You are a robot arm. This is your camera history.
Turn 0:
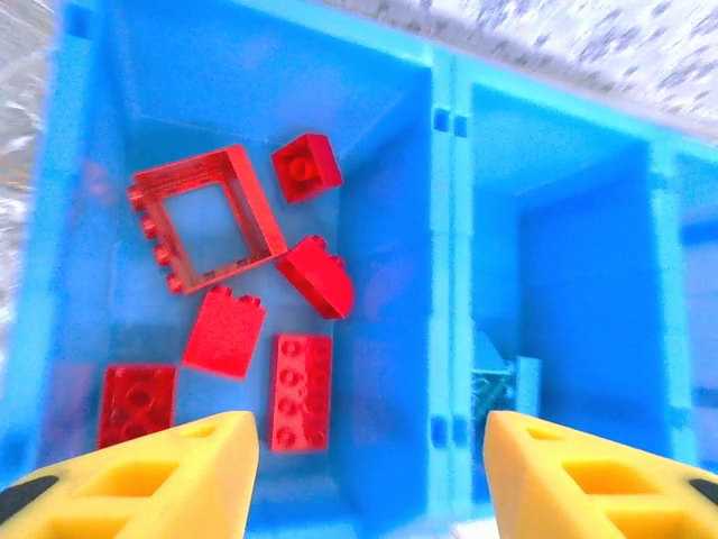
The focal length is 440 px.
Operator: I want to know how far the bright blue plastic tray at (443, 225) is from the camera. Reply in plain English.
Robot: The camera is separated from the bright blue plastic tray at (443, 225) by 19 centimeters.
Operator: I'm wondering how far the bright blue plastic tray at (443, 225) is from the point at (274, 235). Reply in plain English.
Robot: The distance of the point at (274, 235) from the bright blue plastic tray at (443, 225) is about 9 centimeters.
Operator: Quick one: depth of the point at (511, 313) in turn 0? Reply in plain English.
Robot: The estimated depth of the point at (511, 313) in turn 0 from the camera is 34 centimeters.
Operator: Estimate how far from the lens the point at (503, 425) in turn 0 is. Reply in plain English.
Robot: The estimated depth of the point at (503, 425) in turn 0 from the camera is 8 centimeters.
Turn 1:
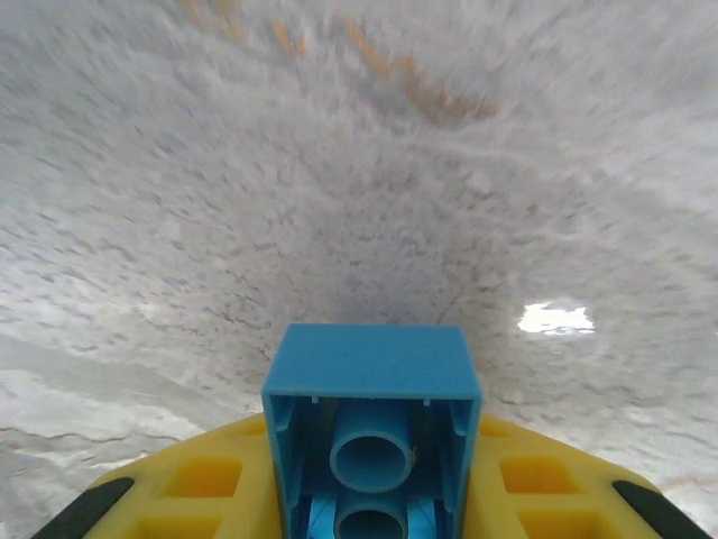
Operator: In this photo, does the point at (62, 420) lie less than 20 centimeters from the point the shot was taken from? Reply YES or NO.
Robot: YES.
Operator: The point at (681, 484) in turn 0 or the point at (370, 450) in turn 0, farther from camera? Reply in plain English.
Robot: Ranking the point at (681, 484) in turn 0 and the point at (370, 450) in turn 0 by depth, the farther comes out as the point at (370, 450) in turn 0.
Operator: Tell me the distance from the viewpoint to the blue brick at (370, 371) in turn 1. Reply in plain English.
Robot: The camera sees the blue brick at (370, 371) in turn 1 at a depth of 6 centimeters.
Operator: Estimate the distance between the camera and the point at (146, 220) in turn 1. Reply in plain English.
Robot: From where the picture was taken, the point at (146, 220) in turn 1 is about 10 centimeters away.
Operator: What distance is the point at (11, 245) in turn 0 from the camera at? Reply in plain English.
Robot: Looking through the camera, the point at (11, 245) in turn 0 is about 22 centimeters away.
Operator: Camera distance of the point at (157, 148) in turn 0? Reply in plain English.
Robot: From the lens, the point at (157, 148) in turn 0 is about 25 centimeters away.
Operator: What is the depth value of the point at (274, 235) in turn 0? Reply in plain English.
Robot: The point at (274, 235) in turn 0 is at a depth of 24 centimeters.
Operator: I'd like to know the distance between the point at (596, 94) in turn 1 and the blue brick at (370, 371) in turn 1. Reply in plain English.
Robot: The estimated distance from the blue brick at (370, 371) in turn 1 to the point at (596, 94) in turn 1 is 7 centimeters.
